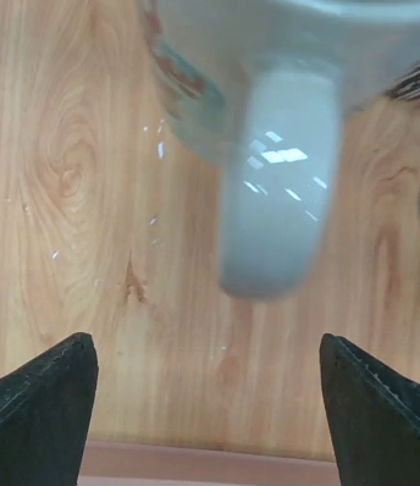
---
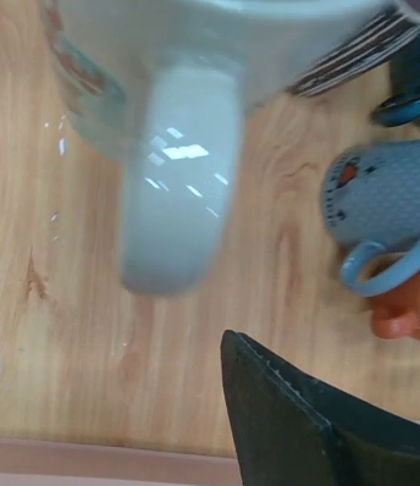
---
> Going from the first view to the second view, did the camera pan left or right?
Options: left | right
right
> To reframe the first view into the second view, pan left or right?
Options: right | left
right
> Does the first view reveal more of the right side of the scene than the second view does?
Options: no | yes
no
